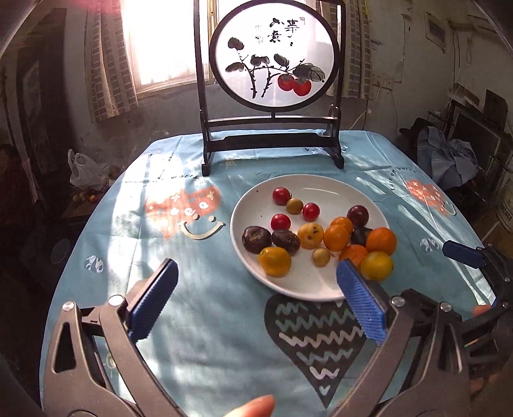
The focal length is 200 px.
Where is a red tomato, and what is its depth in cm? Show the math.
Location: (280, 220)
Endpoints: (270, 222), (290, 221)
Span in the image = √((290 − 270)² + (222 − 221)²) = 20 px
Physical span ≈ 3.0 cm
Depth = focal length × physical span / span in the image = 200 × 3.0 / 20 = 30.0 cm
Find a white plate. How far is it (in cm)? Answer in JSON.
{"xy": [308, 283], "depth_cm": 23.8}
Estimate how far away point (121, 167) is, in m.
1.063
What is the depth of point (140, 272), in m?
0.249
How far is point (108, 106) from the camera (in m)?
0.700
